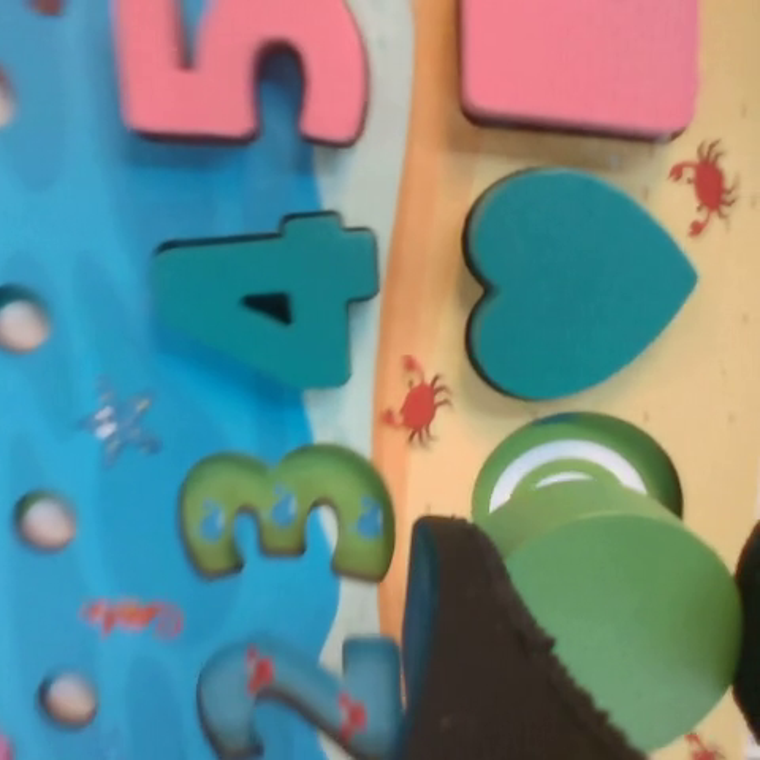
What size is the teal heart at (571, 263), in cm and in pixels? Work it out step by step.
Actual span: about 3.5 cm
Endpoints: (474, 361), (634, 201)
Span in the image = sqrt((634 - 474)^2 + (361 - 201)^2) = 226 px
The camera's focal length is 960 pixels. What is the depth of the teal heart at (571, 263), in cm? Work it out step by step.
Depth = focal length * actual span / span in the image = 960 * 3.5 / 226 = 14.9 cm
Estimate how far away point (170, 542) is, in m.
0.185
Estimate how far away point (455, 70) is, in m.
0.155
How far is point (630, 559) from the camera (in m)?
0.116
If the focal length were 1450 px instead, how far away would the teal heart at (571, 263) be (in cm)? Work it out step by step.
Depth = focal length * actual span / span in the image = 1450 * 3.5 / 226 = 22.5 cm
